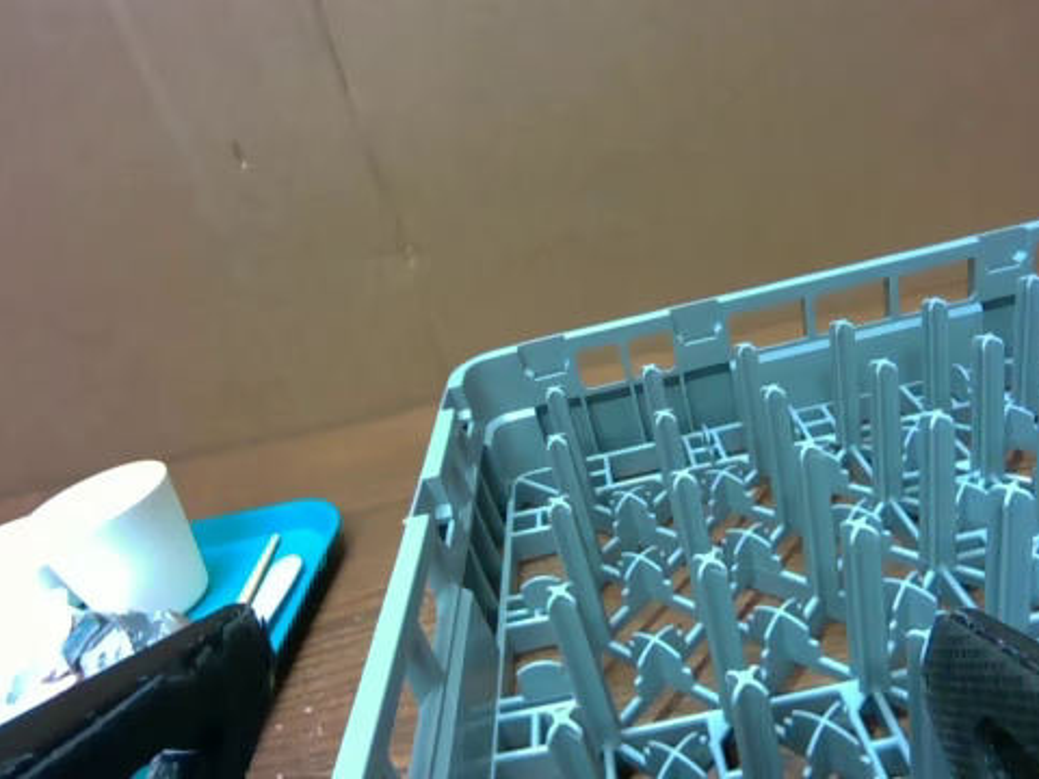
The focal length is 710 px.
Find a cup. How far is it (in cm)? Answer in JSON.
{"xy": [124, 561], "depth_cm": 40.2}
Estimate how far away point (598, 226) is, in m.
0.583
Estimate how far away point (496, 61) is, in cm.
52.6
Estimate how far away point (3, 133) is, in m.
0.538
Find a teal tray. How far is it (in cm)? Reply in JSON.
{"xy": [230, 533], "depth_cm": 49.7}
